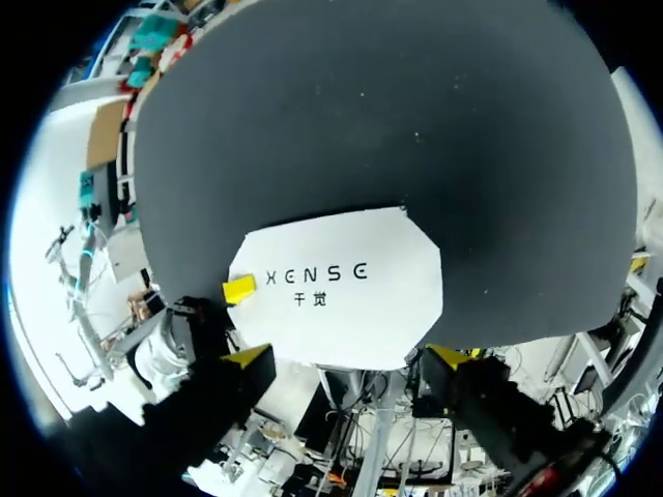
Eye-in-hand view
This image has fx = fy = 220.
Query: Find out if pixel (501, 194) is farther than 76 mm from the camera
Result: Yes
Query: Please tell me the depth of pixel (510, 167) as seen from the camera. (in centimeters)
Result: 17.4 cm.
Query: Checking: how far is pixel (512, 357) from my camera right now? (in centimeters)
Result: Maybe 106.5 cm.
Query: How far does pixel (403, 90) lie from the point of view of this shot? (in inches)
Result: Depth: 7.1 in.
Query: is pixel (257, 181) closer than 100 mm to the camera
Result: No
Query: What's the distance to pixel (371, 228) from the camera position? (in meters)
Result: Somewhere near 0.211 m.
